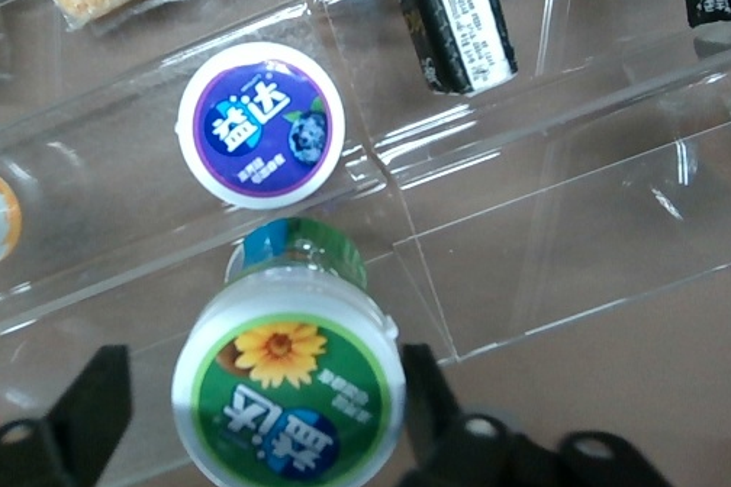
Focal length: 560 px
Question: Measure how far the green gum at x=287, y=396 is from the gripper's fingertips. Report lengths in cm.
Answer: approximately 2.9 cm

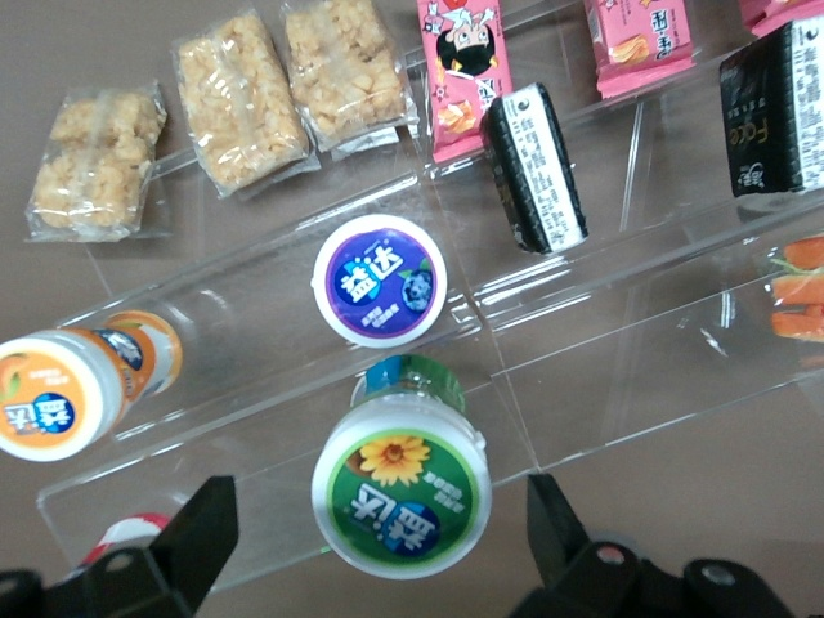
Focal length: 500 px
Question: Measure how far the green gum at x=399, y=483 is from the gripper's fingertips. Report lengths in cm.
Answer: approximately 0.9 cm

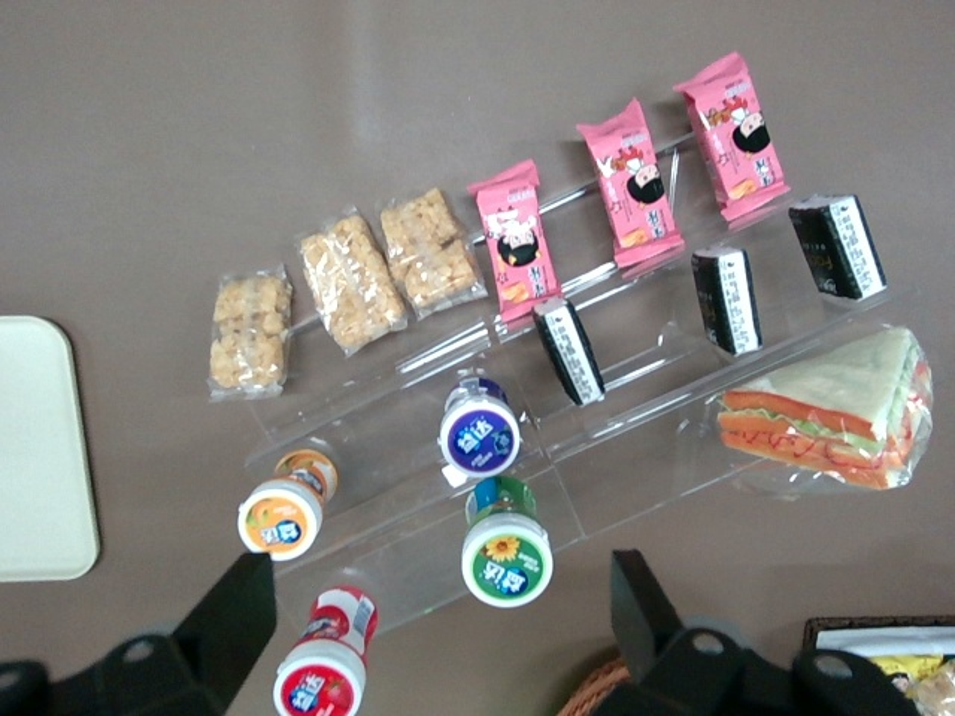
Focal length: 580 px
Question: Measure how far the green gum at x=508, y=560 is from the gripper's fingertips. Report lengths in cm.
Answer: approximately 20.1 cm

